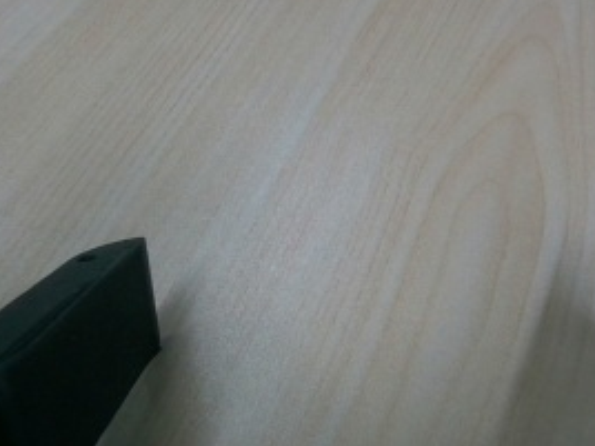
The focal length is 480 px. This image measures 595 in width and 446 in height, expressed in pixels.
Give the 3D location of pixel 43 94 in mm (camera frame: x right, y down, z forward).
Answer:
(-66, -34, 134)

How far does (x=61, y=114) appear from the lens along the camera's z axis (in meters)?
0.130

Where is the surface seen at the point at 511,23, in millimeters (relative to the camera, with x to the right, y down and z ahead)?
(62, -58, 133)

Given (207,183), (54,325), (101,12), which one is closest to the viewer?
(54,325)

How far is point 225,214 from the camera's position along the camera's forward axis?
112 millimetres

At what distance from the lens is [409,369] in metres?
0.093

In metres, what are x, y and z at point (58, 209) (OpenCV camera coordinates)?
(-0.054, -0.003, 0.117)

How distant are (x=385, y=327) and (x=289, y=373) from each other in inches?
0.83

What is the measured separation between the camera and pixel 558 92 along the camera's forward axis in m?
0.120

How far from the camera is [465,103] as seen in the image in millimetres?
121

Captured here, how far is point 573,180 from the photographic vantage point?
0.108m

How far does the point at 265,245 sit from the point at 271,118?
1.39 inches

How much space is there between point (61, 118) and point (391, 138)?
84 millimetres

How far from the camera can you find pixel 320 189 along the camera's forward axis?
0.113 m

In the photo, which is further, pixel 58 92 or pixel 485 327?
pixel 58 92

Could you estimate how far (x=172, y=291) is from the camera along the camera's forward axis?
0.344ft

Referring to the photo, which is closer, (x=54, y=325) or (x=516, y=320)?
(x=54, y=325)

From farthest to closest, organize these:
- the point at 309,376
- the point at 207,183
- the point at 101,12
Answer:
1. the point at 101,12
2. the point at 207,183
3. the point at 309,376

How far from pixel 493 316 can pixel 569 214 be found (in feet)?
0.103

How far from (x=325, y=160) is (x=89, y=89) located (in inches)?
2.62

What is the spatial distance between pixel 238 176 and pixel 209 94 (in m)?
0.027

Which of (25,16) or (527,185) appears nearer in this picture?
(527,185)

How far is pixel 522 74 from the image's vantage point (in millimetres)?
124
